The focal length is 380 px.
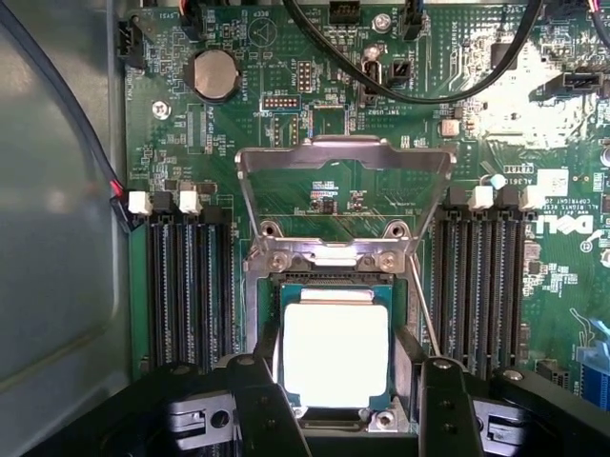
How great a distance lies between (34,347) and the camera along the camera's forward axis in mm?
116

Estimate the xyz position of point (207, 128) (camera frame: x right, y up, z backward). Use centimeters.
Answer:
(-4.3, 4.6, -16.4)

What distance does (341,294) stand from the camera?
153mm

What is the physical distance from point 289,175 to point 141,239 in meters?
0.071

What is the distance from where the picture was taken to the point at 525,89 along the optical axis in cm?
15.9

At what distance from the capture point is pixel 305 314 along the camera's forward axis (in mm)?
145

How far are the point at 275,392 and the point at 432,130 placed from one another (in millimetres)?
127

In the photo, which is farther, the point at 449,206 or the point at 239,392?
the point at 449,206

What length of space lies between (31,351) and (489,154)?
0.607 ft

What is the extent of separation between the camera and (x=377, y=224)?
0.165m

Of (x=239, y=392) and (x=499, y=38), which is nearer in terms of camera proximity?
(x=239, y=392)

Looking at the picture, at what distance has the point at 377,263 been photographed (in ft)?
0.523

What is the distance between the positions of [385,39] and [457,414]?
0.478 ft

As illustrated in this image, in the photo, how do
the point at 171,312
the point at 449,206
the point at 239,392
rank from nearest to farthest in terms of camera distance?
the point at 239,392
the point at 449,206
the point at 171,312

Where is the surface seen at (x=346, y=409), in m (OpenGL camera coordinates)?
(0.018, -0.078, -0.163)

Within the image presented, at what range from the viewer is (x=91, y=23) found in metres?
0.144

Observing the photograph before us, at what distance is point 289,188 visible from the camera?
0.165 metres

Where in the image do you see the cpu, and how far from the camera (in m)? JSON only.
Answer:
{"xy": [336, 352], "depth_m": 0.143}
